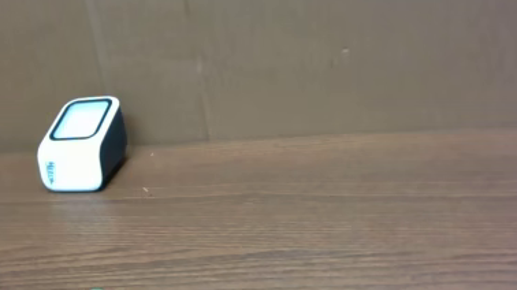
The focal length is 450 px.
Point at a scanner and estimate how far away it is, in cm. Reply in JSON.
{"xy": [80, 144], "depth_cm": 55.4}
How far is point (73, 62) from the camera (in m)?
0.657
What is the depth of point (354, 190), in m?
0.472
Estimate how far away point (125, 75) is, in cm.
64.5
